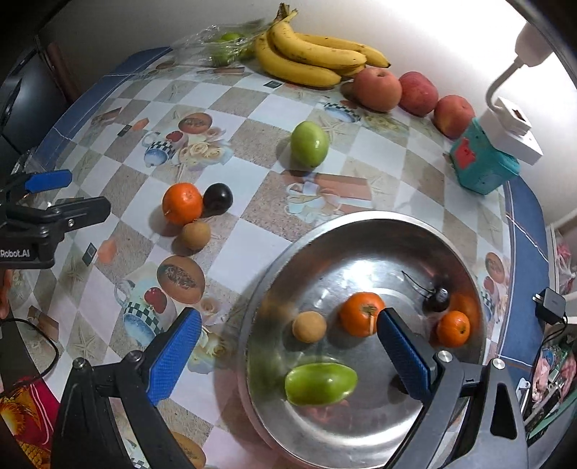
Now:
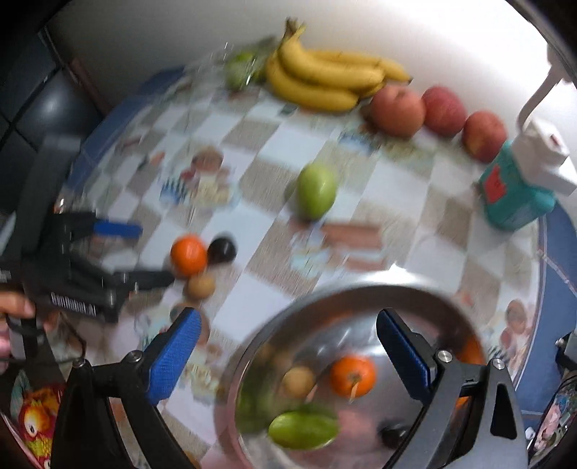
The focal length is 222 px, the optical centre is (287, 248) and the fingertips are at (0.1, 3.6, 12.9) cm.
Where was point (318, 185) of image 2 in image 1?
[313, 137]
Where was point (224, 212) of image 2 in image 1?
[215, 167]
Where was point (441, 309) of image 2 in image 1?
[433, 247]
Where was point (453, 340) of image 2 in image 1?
[446, 282]
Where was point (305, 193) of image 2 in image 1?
[301, 144]
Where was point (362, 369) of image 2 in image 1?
[373, 303]
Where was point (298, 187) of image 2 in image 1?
[292, 140]
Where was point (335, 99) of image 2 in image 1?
[322, 75]
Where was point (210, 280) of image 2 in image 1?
[206, 228]
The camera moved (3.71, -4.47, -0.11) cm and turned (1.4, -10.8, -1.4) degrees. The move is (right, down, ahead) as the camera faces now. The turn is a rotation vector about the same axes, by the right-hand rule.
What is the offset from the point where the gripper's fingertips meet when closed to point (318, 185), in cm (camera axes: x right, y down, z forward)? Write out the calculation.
Match in image 1: (313, 137)
Lens distortion: too large to triangulate
Depth by eye: about 19.1 cm
Right of the camera: about 2.7 cm
Down from the camera: about -5.6 cm
From the fingertips = (right, down, depth) - fingertips = (2.7, -5.6, 19.1) - (0.1, 3.6, 12.9) = (2.6, -9.2, 6.2) cm
If I closed now, would that point be between the fingertips? no
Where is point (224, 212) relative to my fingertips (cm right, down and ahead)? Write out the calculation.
Match in image 1: (215, 167)
Lens distortion: too large to triangulate
Depth by eye: about 23.6 cm
Right of the camera: about -7.0 cm
Down from the camera: about -3.9 cm
From the fingertips = (right, down, depth) - fingertips = (-7.0, -3.9, 23.6) - (0.1, 3.6, 12.9) = (-7.1, -7.5, 10.7) cm
If I closed now, would that point be between the fingertips? no
